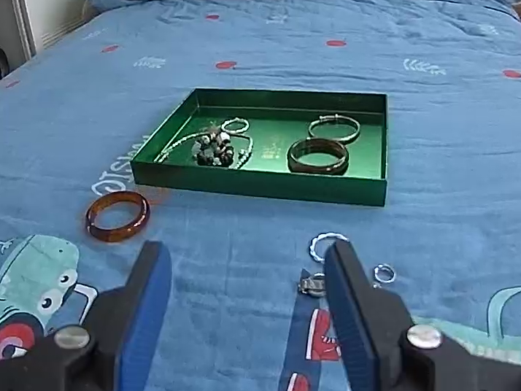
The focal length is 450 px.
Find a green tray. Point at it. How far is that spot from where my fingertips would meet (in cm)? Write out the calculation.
Where the fingertips would meet: at (252, 257), depth ≈ 12.9 cm
Green tray: at (255, 187), depth ≈ 49.6 cm
Forward = object depth − fingertip depth = 49.6 − 12.9 = 36.7 cm
Right of the fingertips ≈ 0.7 cm
Down from the fingertips ≈ 2.4 cm
Straight-line distance = √(forward² + right² + down²) = √(36.7² + 0.7² + 2.4²) = 36.8 cm
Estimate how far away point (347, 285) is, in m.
0.10
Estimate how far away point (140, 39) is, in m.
1.16
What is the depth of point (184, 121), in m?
0.68
